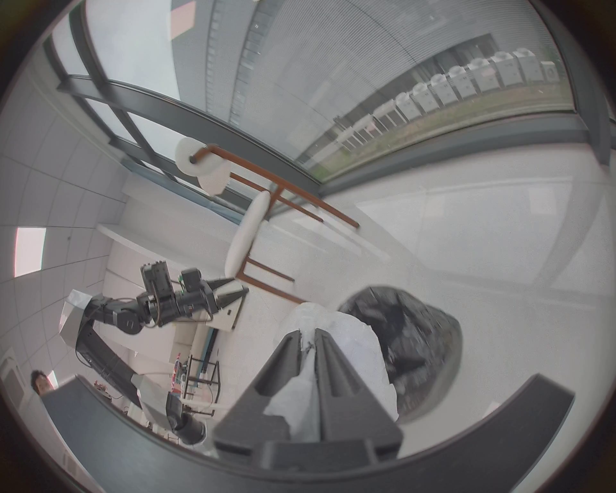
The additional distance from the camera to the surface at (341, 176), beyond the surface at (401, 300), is 71.1 centimeters.
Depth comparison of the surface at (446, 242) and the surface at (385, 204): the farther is the surface at (385, 204).
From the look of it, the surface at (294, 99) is 62.3 centimeters from the camera.
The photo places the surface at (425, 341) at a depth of 17.2 centimeters.
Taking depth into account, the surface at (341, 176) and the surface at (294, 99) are 49.6 centimeters apart.
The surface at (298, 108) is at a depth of 65.3 centimeters.
